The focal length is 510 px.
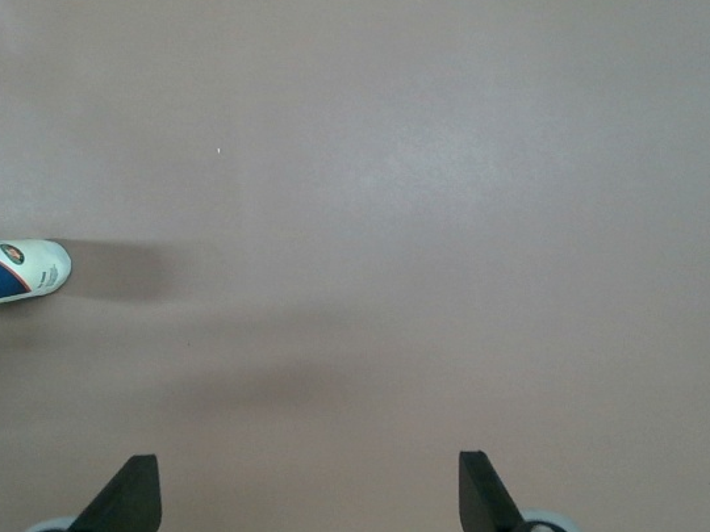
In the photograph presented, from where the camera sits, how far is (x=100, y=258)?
0.672 metres

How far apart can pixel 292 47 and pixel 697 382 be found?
694 mm

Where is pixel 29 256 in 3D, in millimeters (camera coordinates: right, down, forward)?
(-379, -11, 579)

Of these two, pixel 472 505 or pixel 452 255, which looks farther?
pixel 452 255

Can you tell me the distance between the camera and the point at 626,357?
681 millimetres

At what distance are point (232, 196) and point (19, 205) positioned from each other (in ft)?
0.946

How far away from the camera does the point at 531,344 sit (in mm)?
680

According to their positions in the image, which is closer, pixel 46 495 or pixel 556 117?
pixel 556 117

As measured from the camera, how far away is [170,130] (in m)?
0.659

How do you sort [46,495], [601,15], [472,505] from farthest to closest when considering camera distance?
[46,495], [601,15], [472,505]

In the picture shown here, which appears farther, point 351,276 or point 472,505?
point 351,276

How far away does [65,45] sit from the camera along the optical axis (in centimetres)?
65.0

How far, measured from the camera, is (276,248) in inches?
26.42

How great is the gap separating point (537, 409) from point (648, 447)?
6.43 inches

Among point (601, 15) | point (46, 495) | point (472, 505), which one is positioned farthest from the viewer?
point (46, 495)

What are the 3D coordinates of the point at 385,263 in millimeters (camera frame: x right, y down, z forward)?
(40, -3, 673)

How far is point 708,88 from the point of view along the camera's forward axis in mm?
651

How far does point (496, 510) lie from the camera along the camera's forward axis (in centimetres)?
11.6

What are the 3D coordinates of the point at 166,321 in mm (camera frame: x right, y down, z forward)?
(-255, 75, 679)

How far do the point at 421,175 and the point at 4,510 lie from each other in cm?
75.0

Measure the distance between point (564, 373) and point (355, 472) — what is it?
0.314 m

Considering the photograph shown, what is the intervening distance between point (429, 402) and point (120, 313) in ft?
1.429

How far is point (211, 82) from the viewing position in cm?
65.4
